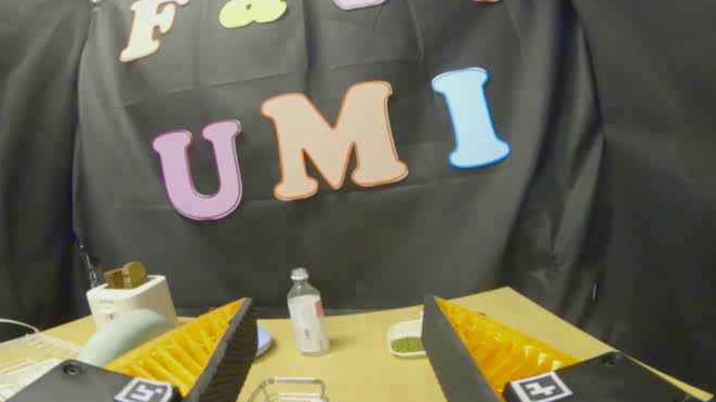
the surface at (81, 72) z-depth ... 92.3 cm
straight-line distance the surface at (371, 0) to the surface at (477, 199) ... 78.6 cm
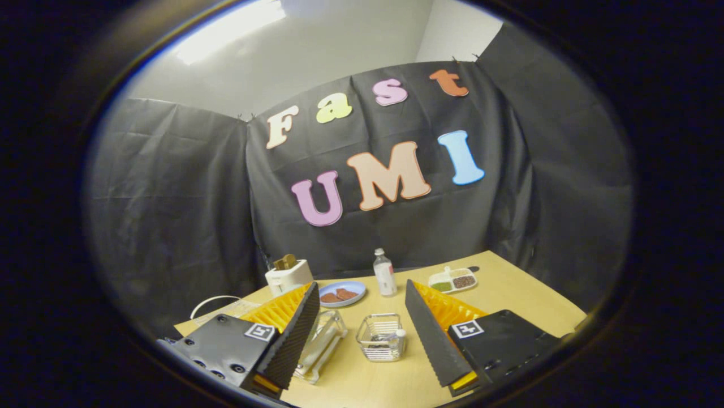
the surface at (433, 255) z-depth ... 85.9 cm
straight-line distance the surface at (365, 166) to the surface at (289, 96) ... 97.4 cm
